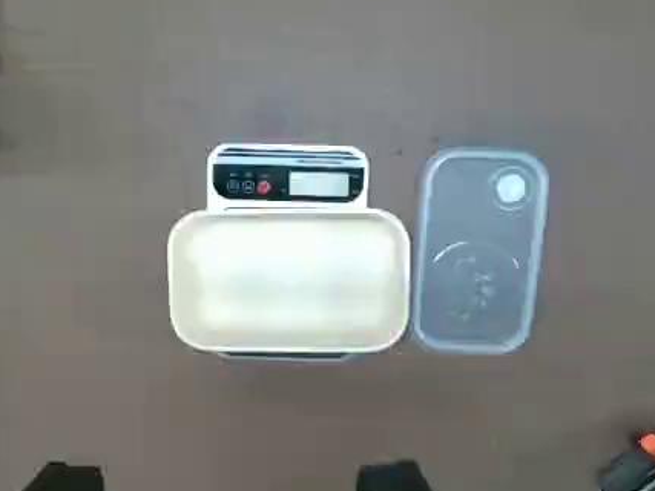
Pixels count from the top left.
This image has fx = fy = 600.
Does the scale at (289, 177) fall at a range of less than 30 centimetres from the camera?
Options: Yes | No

No

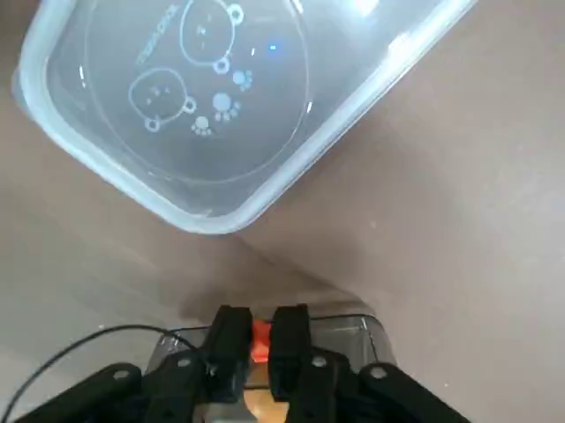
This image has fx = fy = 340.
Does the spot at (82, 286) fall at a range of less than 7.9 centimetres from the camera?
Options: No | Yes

No

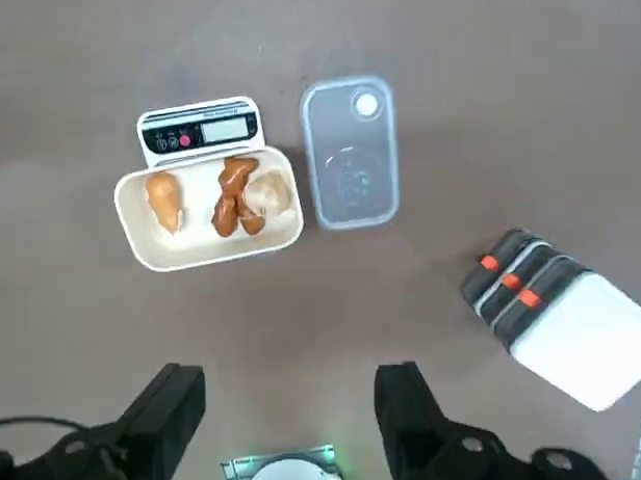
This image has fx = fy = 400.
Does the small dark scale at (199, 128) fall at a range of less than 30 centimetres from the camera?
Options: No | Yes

No

